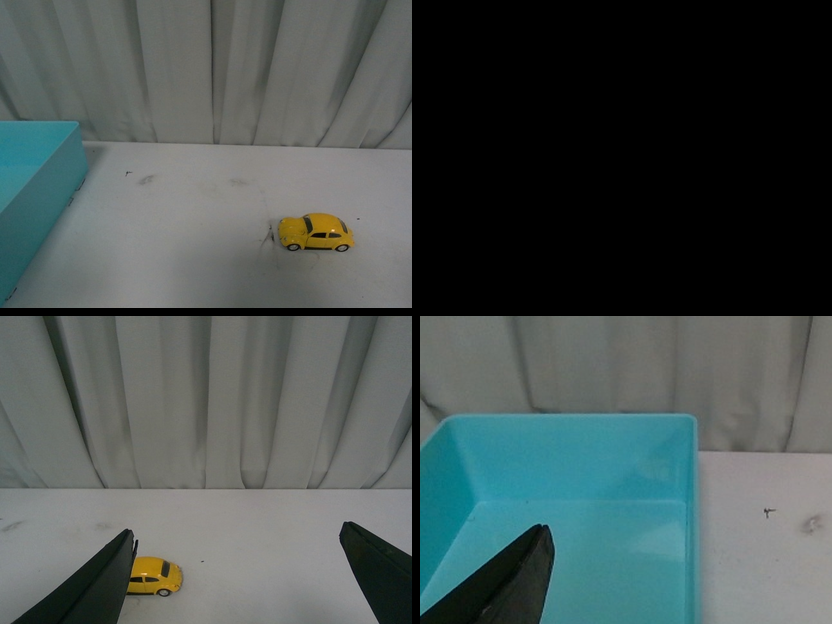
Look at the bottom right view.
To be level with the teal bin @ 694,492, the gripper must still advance 223mm.
